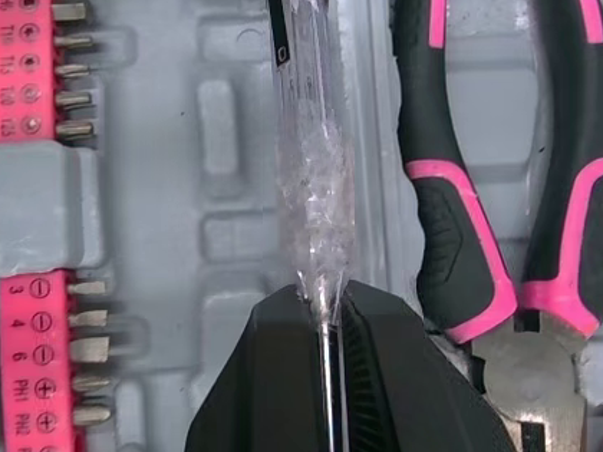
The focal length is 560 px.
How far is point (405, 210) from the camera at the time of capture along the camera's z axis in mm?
138

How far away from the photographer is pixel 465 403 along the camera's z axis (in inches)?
2.60

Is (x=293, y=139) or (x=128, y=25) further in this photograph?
(x=128, y=25)

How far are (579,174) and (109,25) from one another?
0.121m

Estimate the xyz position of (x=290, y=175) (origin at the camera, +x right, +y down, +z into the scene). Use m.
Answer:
(-0.002, -0.009, 0.100)

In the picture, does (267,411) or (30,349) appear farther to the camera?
(30,349)

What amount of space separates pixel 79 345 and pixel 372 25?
104 mm

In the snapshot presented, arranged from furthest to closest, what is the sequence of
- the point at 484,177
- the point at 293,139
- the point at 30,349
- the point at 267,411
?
the point at 484,177 > the point at 30,349 > the point at 293,139 > the point at 267,411

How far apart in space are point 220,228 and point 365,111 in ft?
0.147

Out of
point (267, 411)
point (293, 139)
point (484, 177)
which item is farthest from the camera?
point (484, 177)

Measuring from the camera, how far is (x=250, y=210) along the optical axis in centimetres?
13.6

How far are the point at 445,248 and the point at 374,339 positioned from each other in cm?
6.7

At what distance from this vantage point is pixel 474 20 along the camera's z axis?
15.1 centimetres

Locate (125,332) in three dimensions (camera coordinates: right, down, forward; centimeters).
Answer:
(-4.2, 2.5, 13.2)

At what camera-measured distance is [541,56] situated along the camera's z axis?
0.152 m

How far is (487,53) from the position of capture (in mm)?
150

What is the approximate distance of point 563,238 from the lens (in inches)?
5.37

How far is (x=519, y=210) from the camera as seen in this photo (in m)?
0.145

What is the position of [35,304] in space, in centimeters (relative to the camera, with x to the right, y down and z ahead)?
(-6.1, 1.8, 12.5)

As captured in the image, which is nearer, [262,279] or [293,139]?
[293,139]

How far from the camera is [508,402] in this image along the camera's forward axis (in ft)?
0.437

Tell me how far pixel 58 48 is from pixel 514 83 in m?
0.116
